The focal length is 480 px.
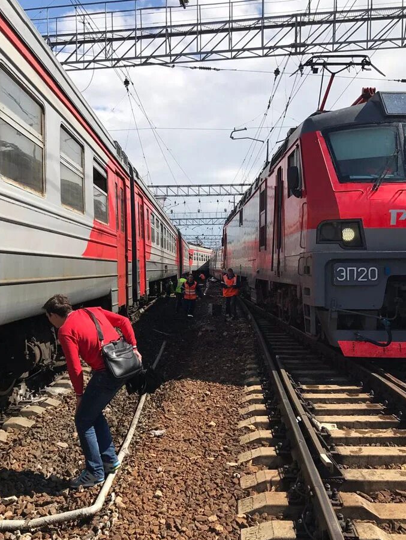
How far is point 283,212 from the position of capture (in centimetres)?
777

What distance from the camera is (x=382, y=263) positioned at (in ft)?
18.6

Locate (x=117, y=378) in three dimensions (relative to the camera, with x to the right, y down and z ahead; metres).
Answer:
(-0.62, 0.78, 3.42)

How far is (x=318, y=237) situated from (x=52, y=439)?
12.3 feet

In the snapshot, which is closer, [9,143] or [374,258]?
[9,143]

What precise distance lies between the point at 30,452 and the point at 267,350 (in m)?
3.87

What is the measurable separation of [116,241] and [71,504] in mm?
5453

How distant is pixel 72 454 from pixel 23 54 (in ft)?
11.3

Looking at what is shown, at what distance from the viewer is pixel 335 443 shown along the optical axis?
3871 millimetres

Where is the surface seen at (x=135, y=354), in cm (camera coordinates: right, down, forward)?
(-52, 66, 370)

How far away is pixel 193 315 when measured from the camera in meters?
14.6

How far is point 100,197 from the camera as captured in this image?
707cm

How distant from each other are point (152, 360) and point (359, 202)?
410cm

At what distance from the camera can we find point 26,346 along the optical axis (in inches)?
189

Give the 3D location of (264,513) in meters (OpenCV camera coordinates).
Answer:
(0.39, 1.55, 2.99)

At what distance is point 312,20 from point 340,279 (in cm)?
1003

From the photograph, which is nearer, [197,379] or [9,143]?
[9,143]

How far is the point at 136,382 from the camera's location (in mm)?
4061

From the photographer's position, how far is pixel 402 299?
5.92 metres

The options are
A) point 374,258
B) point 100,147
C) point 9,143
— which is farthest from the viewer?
point 100,147

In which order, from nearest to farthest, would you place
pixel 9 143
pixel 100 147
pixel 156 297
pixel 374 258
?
pixel 9 143 < pixel 374 258 < pixel 100 147 < pixel 156 297

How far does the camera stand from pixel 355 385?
17.8 feet

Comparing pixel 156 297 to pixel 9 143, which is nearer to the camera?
pixel 9 143
